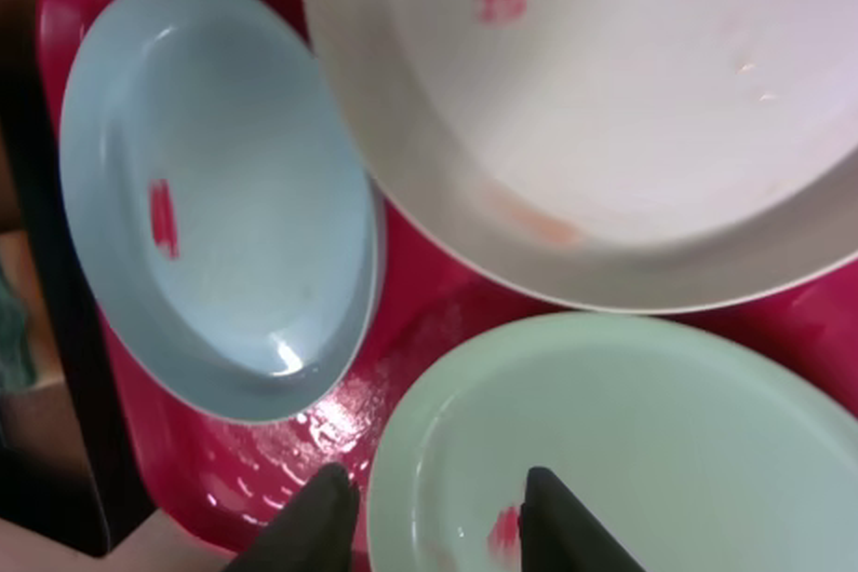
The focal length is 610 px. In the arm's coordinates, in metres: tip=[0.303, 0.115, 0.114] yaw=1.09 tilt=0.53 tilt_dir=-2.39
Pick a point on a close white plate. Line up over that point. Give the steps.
Close white plate: at (682, 127)
Going straight down, the gripper lands at: (594, 317)
Error right in the picture ≈ 0.017 m
Error up in the picture ≈ 0.055 m
Picture right, in the arm's axes = (cos(yaw), sin(yaw)) = (cos(1.09), sin(1.09)) = (0.462, 0.887)
Picture up, in the arm's axes = (-sin(yaw), cos(yaw)) = (-0.887, 0.462)
Move = error right · picture right + error up · picture up = 0.017 · (0.462, 0.887) + 0.055 · (-0.887, 0.462) = (-0.041, 0.040) m
Goal = tip + move = (0.303, 0.115) + (-0.041, 0.040) = (0.262, 0.155) m
Distance to move = √((-0.041)² + 0.040²) = 0.057 m
Already lined up (within 0.02 m)? 0.057 ≥ 0.02, so no
